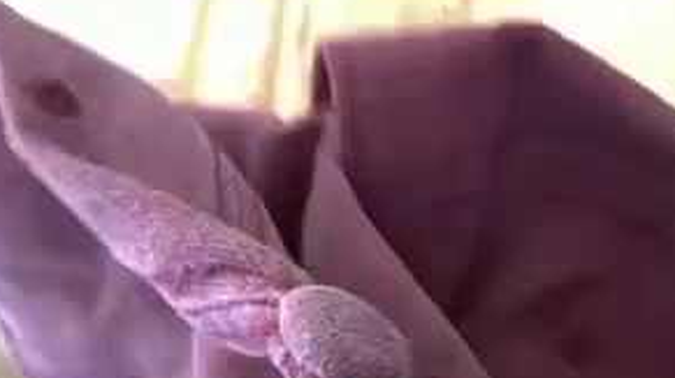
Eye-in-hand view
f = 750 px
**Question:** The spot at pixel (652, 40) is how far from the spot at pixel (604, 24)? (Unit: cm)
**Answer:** 2.2 cm

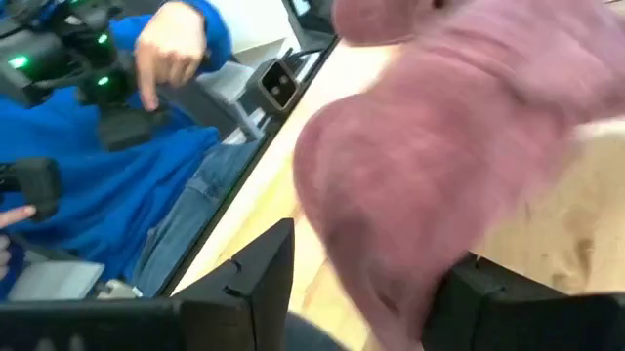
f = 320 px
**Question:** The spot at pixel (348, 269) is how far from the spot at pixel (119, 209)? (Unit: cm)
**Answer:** 66.6 cm

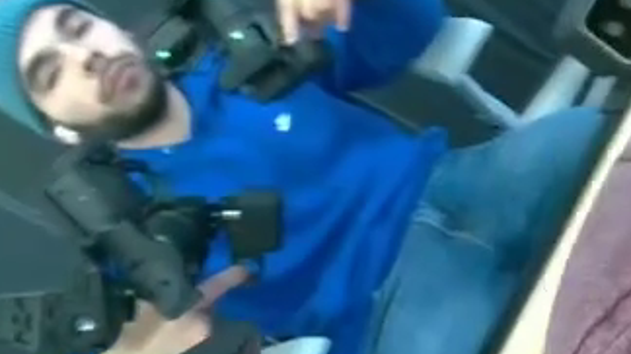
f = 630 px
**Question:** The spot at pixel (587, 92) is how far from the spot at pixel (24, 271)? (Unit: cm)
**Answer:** 200.1 cm

